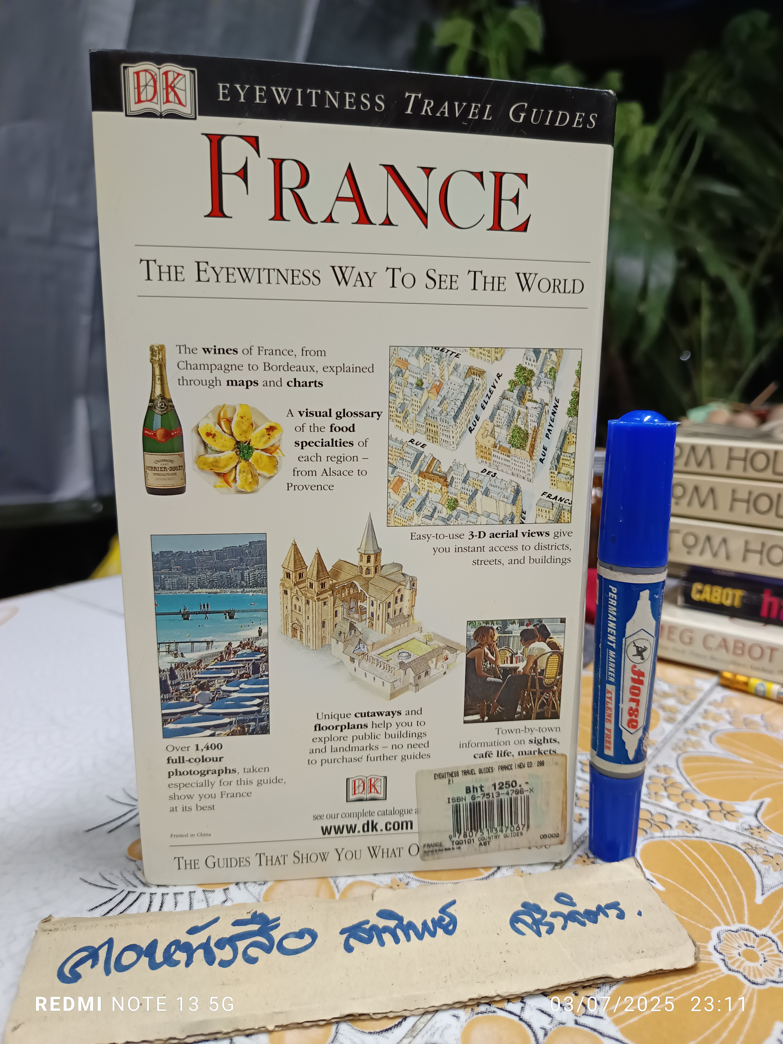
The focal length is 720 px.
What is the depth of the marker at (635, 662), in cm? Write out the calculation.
Opposite edges: (640, 412), (612, 861)
Physical size across the line of sight ~ 13.7 cm
Size in pixels = sqrt((640 - 612)**2 + (861 - 412)**2) = 450 px
Distance = focal length * physical size / size in pixels = 720 * 13.7 / 450 = 21.9 cm
